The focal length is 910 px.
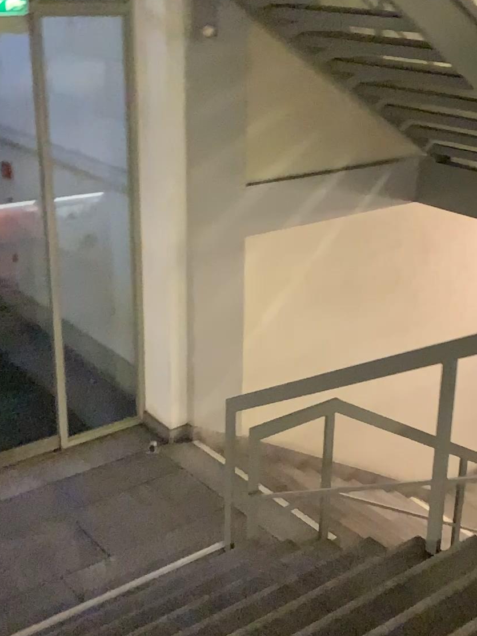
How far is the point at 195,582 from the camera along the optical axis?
14.6ft

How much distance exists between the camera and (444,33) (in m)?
4.91

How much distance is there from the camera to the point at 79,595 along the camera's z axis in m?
4.91

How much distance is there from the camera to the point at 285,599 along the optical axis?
3.67 m

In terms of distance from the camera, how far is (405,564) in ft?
11.8

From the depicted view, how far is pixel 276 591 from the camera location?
3842 millimetres
